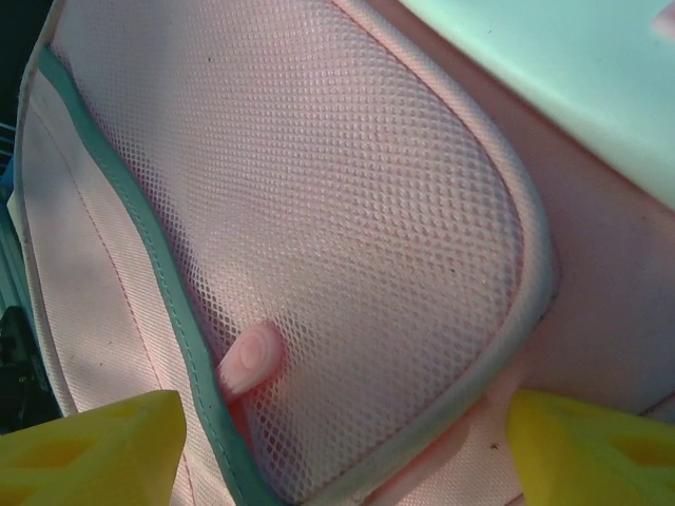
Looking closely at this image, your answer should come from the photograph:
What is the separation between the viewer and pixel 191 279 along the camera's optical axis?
0.116 meters

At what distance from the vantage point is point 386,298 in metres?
0.089

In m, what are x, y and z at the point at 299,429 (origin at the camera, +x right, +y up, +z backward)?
(-0.009, -0.040, -0.094)

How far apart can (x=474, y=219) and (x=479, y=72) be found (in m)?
0.034

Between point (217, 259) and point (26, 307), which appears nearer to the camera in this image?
point (217, 259)

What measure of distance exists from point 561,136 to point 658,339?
0.142ft

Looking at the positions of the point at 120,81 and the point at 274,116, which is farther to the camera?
the point at 120,81

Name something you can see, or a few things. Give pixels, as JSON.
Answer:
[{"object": "mesh pocket", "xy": [349, 211]}]

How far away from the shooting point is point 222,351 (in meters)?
0.107

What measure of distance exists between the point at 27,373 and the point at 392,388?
447 mm

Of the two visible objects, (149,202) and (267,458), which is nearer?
(267,458)

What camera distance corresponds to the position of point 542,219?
0.256ft

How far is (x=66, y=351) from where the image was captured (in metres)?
0.149

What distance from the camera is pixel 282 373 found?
0.098 meters

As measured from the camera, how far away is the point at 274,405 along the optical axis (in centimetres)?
9.8

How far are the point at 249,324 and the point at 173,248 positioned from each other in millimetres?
37

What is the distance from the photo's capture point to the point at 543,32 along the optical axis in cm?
8.0

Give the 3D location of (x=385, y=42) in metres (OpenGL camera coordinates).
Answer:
(0.011, 0.049, -0.093)
